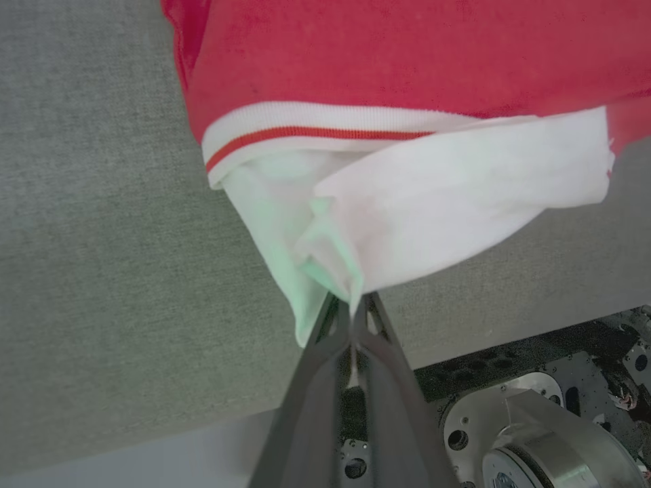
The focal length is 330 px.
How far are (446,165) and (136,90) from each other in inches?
5.32

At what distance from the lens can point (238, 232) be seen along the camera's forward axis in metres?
0.157

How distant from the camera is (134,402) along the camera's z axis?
6.82 inches

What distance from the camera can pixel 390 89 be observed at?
13.7 cm

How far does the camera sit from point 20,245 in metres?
0.153

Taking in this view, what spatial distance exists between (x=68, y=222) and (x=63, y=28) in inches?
3.19

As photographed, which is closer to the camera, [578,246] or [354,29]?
[354,29]

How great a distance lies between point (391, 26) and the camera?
13.2 cm

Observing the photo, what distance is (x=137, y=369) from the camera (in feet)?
0.549

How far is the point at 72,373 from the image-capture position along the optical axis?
166 millimetres

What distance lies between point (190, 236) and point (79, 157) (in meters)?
0.056

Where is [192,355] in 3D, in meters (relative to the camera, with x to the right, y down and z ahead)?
(-0.064, 0.054, 0.168)

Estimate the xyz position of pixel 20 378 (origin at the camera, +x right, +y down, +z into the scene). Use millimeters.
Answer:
(-143, 63, 164)

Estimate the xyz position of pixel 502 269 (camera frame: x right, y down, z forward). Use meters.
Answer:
(0.097, 0.014, 0.176)

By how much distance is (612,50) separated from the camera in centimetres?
14.1

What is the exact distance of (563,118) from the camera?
14.7 cm

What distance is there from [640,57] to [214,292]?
0.238 metres

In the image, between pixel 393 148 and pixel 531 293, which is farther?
pixel 531 293

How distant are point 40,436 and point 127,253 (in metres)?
0.107

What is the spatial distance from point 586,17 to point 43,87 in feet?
0.803
